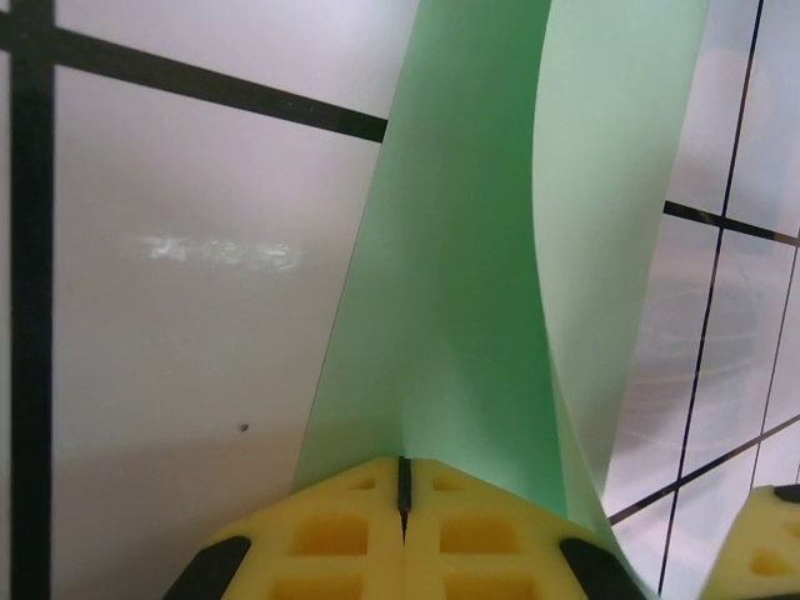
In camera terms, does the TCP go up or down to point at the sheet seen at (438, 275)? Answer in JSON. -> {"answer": "up"}
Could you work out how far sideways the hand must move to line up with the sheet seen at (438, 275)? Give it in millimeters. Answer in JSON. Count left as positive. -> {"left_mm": -6}
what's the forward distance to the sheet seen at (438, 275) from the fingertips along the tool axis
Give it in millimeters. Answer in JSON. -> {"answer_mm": 16}
